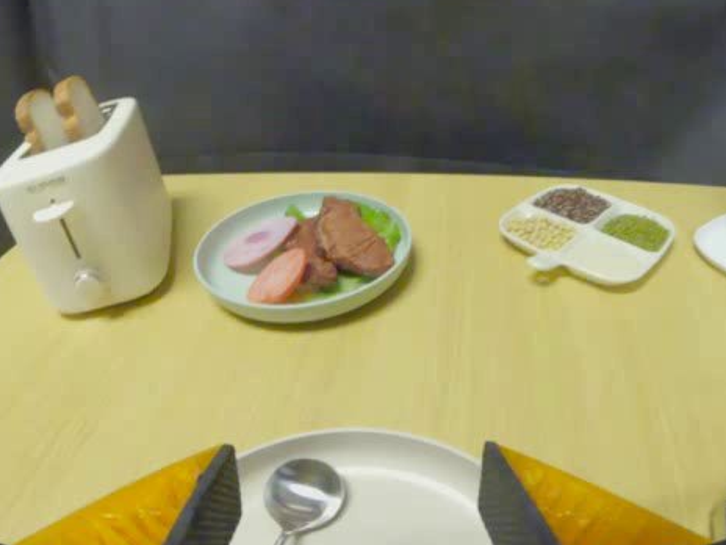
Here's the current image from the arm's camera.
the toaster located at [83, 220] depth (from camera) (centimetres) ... 40.2
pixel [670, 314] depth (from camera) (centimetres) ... 38.2
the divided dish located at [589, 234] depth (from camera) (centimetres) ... 48.0
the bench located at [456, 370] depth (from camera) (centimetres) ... 36.7
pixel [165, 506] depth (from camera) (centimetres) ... 10.2
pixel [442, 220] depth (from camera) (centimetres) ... 55.2
